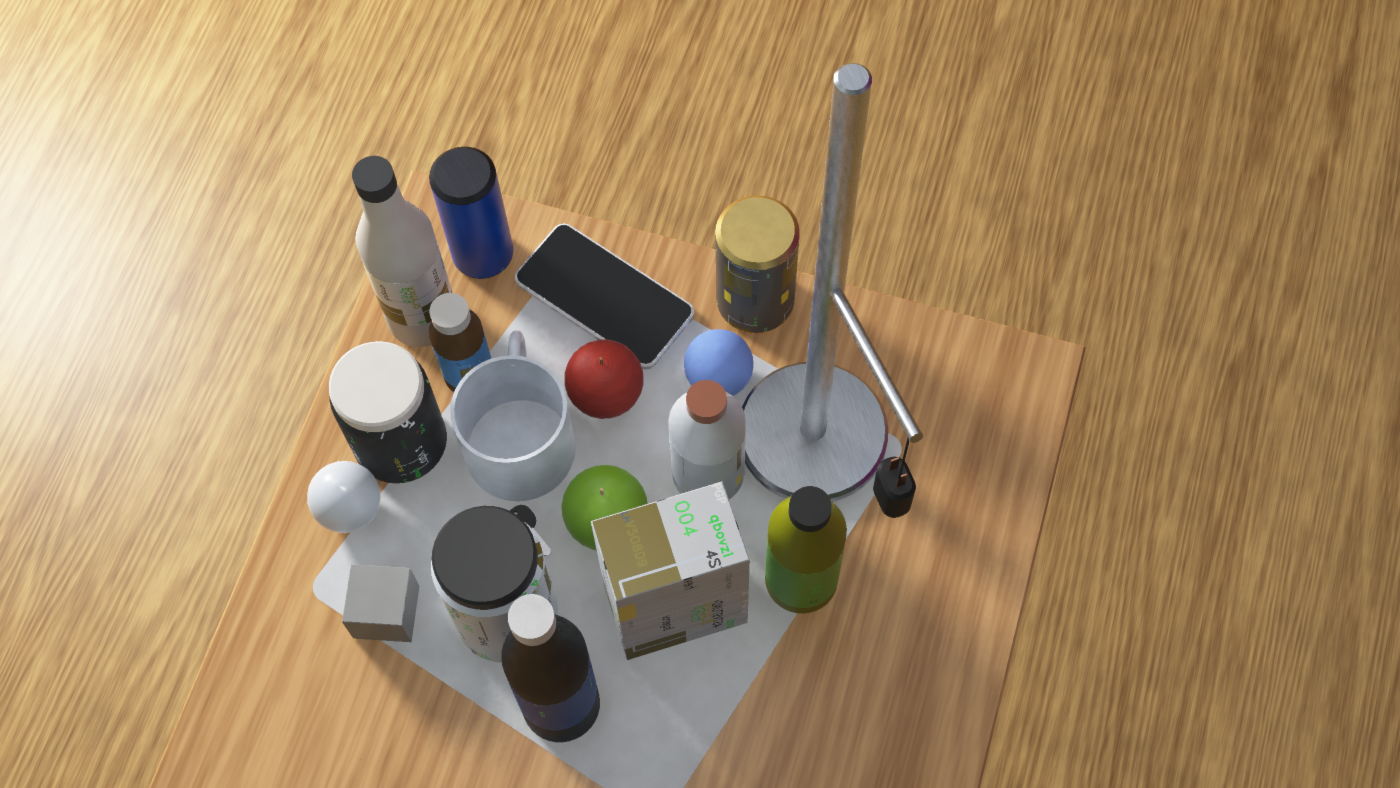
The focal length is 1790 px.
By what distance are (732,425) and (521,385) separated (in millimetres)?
202

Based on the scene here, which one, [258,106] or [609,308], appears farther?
[258,106]

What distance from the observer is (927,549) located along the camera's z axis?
1419 mm

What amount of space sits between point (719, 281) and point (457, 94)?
98.9cm

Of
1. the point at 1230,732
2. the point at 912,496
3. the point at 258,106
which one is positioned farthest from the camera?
the point at 258,106

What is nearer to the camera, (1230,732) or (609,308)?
(609,308)

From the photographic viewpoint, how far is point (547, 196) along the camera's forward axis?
226.8 centimetres

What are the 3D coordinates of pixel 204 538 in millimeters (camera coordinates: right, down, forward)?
(-579, 169, 2089)

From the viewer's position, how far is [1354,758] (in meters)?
1.967

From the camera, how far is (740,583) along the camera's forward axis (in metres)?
1.297

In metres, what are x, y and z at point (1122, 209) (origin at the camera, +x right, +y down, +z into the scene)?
(0.531, -0.232, 2.249)

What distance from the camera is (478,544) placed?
1.270 m

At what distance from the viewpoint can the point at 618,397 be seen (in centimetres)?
142.4

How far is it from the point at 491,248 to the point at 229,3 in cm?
110.2

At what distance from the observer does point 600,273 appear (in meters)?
1.512

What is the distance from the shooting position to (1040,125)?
2.300 metres

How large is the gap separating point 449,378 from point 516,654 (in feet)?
1.038
